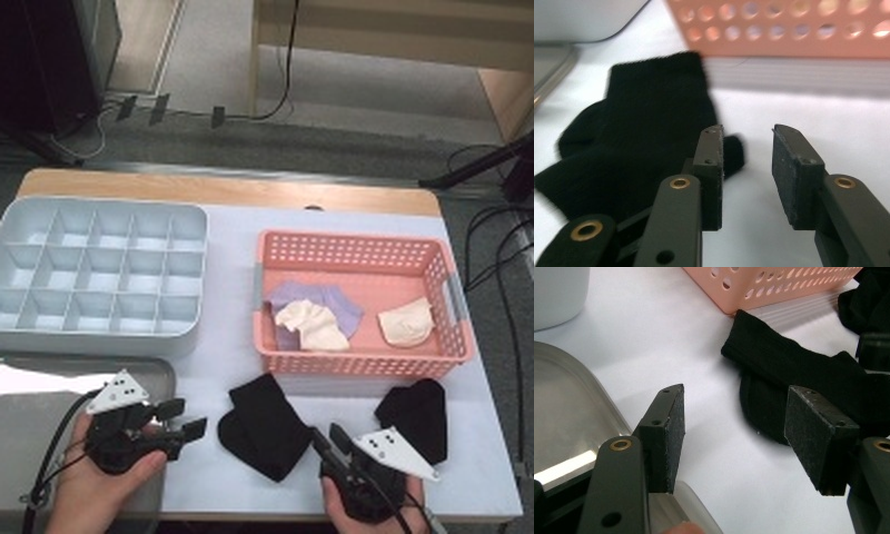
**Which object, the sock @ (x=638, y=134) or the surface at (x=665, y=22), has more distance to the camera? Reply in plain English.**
the surface at (x=665, y=22)

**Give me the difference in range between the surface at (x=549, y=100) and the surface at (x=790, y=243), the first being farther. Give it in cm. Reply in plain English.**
It's 12.0 cm deeper.

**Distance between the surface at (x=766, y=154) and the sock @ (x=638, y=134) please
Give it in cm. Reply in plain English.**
Roughly 7.3 cm.

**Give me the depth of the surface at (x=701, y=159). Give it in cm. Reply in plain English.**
Close to 7.3 cm.

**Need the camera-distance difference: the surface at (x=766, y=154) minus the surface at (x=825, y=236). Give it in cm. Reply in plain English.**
Roughly 6.0 cm farther from the camera.

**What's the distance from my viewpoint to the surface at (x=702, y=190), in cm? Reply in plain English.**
Looks like 7.1 cm.

